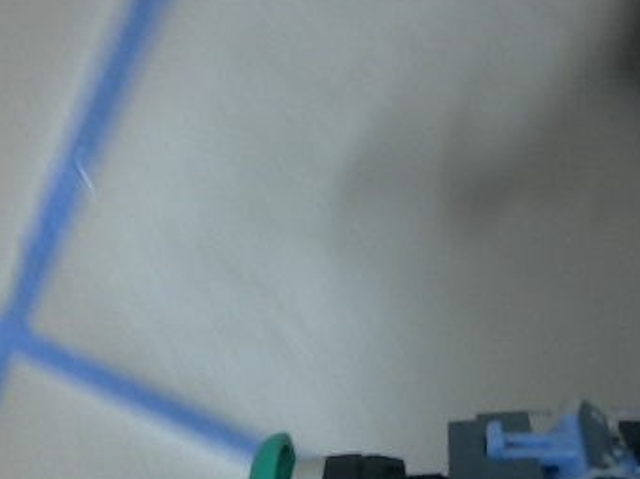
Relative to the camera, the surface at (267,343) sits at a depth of twenty-five centimetres.
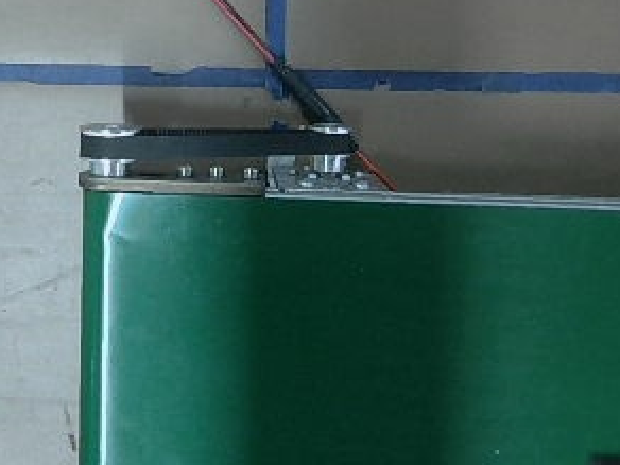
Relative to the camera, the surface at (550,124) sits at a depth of fifty-one centimetres.
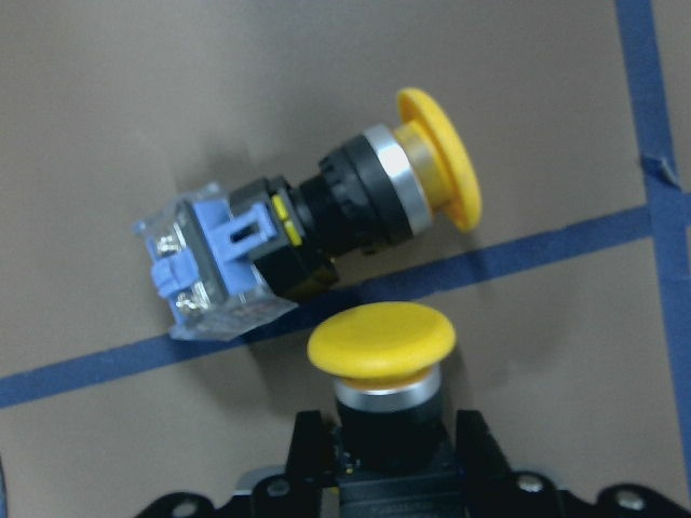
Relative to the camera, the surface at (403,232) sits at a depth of twelve centimetres.
